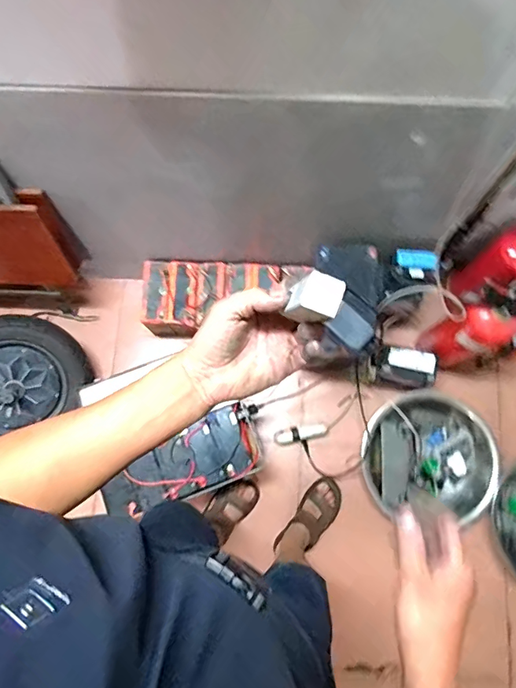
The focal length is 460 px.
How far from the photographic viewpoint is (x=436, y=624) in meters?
0.380

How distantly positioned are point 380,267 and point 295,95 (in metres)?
0.478

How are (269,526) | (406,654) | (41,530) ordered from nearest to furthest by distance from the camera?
(41,530) → (406,654) → (269,526)

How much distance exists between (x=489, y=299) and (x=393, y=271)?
8.82 inches

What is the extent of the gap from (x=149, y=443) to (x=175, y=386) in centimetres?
5.8

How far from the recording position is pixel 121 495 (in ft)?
3.813

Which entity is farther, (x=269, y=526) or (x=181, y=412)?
(x=269, y=526)

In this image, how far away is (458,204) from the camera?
1.003 metres

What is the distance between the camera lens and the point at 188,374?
0.401 metres

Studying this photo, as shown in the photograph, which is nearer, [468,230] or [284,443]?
[468,230]

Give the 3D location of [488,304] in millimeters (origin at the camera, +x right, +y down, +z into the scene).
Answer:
(513, -88, 1022)

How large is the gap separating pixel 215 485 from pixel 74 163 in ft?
2.665

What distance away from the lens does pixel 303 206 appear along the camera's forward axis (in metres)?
1.319

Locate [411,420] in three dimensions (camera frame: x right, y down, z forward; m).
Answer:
(0.439, 0.218, 1.314)

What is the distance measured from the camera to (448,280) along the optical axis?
1.309 m

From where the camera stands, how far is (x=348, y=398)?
1.356 metres

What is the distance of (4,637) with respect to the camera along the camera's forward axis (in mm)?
196

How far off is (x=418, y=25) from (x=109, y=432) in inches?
29.64

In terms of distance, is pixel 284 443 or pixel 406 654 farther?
pixel 284 443

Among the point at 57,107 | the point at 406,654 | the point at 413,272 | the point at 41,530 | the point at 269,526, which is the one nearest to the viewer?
the point at 41,530

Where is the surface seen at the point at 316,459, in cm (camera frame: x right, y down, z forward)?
(16.7, 32.8, 130.7)

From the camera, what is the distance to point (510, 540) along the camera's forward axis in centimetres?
127.3

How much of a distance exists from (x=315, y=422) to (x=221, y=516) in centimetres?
38.0
